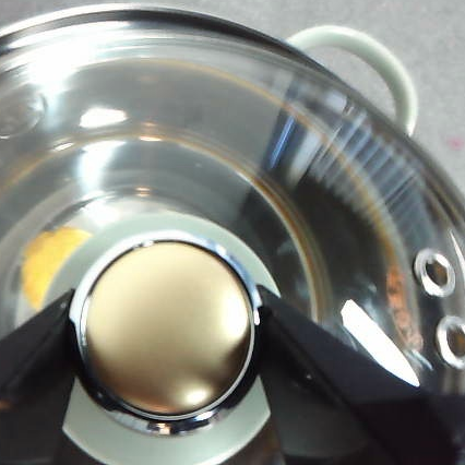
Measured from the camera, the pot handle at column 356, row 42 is 9.0 in away.
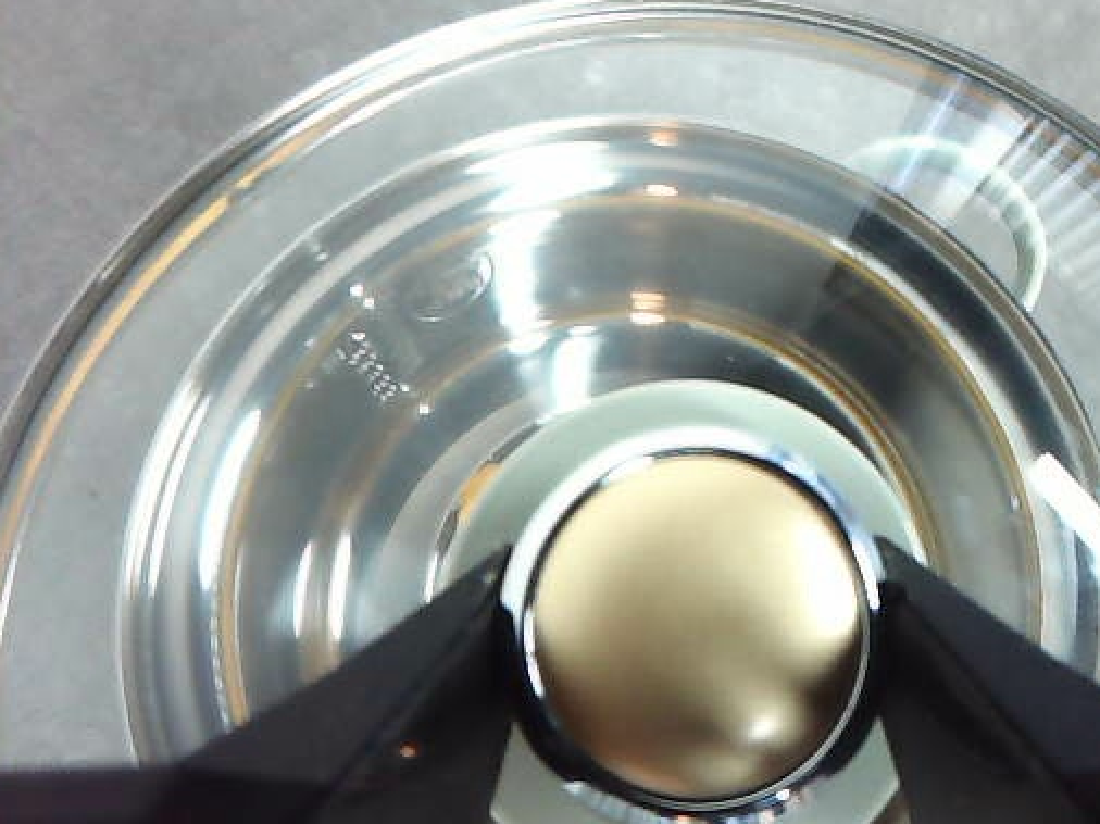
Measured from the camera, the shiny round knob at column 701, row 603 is 4.2 in away.
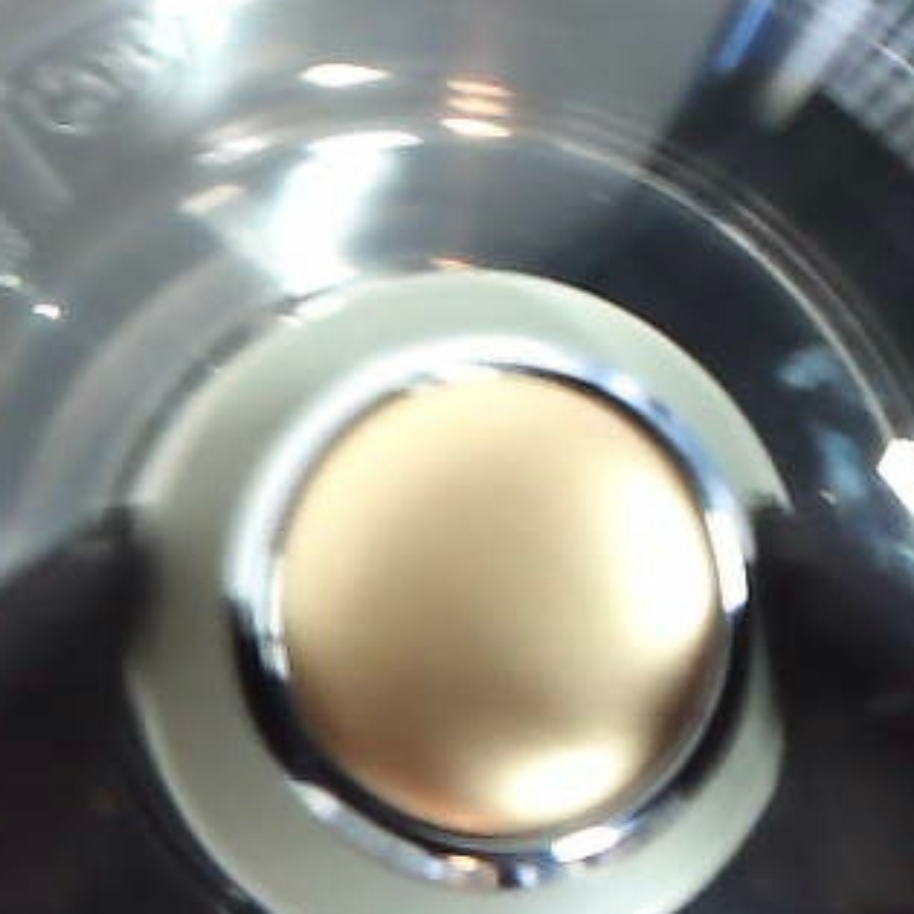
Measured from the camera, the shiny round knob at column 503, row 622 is 4.5 in away.
